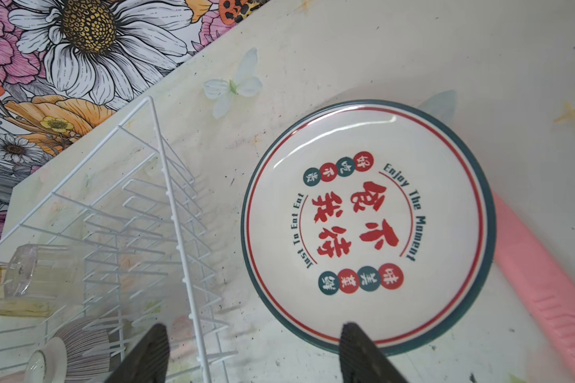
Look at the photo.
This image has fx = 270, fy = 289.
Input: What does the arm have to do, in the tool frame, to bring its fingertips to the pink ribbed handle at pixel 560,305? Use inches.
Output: Right by 7.7 in, then down by 2.0 in, then forward by 2.2 in.
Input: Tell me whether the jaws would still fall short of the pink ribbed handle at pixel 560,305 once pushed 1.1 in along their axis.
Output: Yes.
